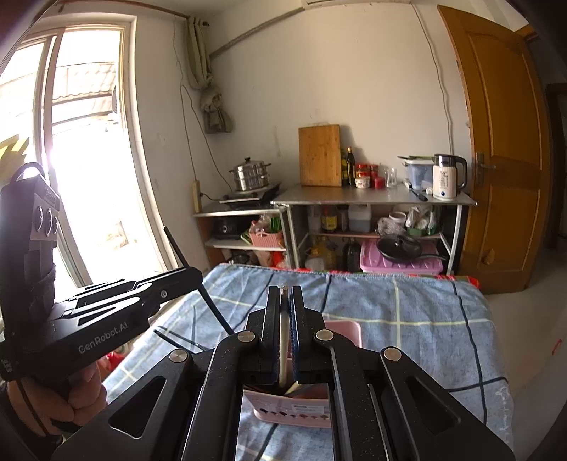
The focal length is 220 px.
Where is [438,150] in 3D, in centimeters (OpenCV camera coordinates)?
(107.8, -60.5, 112.6)

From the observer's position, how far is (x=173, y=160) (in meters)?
1.312

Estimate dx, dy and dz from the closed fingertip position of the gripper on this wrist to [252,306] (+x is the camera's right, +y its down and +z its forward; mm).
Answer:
(-71, 126, 371)

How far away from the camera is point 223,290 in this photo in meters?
0.577

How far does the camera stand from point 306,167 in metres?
1.517

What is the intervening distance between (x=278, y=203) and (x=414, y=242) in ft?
2.920

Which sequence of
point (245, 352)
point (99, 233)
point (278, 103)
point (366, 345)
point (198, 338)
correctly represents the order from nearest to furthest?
point (245, 352) → point (366, 345) → point (198, 338) → point (278, 103) → point (99, 233)

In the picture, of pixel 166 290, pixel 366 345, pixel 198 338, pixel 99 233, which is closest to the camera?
pixel 166 290

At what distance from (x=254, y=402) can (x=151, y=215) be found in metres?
1.415

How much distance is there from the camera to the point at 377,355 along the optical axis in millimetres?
67

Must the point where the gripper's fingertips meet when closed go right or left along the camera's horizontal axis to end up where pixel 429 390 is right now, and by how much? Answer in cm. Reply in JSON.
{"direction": "right", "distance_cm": 4.5}

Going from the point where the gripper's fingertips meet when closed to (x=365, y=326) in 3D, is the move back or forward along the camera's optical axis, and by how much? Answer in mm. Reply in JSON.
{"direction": "forward", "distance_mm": 255}

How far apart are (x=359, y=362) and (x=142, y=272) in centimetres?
275.1

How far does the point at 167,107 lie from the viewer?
1171mm

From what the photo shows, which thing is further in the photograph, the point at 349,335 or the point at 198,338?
the point at 198,338

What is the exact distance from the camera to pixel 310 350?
7.3cm

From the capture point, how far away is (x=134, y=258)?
8.944 ft

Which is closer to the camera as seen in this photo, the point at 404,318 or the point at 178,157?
the point at 404,318

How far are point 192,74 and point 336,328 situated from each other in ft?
6.117

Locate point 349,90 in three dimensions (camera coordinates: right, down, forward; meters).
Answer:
(0.465, -1.019, 1.206)

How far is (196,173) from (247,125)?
1.859 feet

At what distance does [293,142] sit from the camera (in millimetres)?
1526

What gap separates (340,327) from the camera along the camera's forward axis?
248mm

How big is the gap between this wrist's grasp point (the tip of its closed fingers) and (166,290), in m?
0.082

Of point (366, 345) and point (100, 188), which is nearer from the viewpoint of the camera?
point (366, 345)

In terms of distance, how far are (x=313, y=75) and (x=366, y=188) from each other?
0.908 m

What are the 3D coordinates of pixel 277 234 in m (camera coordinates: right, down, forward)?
(-0.027, -0.022, 1.355)
